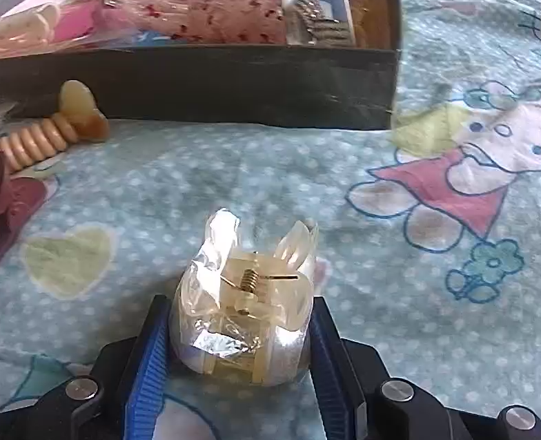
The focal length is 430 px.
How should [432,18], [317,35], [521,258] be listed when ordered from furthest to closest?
[432,18]
[317,35]
[521,258]

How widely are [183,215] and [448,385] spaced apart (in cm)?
10.4

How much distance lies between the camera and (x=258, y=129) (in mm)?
166

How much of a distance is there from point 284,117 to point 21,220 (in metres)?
0.12

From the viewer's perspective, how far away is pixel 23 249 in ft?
0.46

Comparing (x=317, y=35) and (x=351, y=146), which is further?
(x=317, y=35)

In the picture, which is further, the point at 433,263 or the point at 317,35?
the point at 317,35

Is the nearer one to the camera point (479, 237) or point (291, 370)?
point (291, 370)

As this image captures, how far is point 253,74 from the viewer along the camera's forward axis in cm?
16.0

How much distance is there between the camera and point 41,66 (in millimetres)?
170

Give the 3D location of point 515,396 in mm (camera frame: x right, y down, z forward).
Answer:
(71, 51, 99)

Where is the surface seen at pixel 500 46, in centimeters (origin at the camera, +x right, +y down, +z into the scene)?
(14.9, -10.8, 22.6)

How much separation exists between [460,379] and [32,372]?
12.7 centimetres

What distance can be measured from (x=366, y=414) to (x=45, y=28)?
0.883ft

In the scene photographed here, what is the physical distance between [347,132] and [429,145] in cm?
3.4

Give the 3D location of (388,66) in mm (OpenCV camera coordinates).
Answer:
(45, -57, 147)

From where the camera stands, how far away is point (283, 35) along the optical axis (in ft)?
0.61

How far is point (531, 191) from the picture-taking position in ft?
0.45

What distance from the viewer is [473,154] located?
0.498ft

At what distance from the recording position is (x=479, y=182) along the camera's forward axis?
144 mm

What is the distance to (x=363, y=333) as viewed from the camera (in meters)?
0.12

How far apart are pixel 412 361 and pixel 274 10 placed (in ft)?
0.52

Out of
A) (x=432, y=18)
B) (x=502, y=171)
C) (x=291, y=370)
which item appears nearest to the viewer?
(x=291, y=370)
